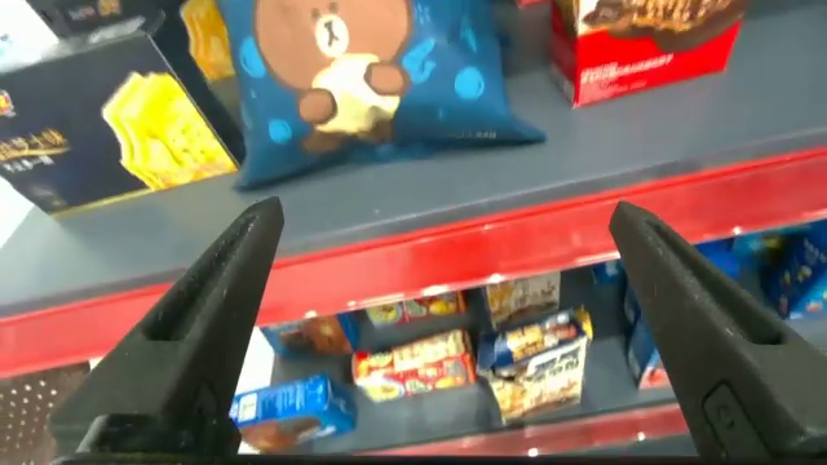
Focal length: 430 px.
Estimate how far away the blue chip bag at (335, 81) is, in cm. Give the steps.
Actual span ≈ 14.4 cm
Endpoints: (242, 92), (500, 63)
Span in the image = √((500 − 242)² + (92 − 63)²) = 260 px
Distance from the camera = focal length × actual span ÷ span in the image = 430 × 14.4 ÷ 260 = 23.8 cm
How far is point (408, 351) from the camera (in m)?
0.516
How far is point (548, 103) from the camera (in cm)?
28.7
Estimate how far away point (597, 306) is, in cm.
58.2
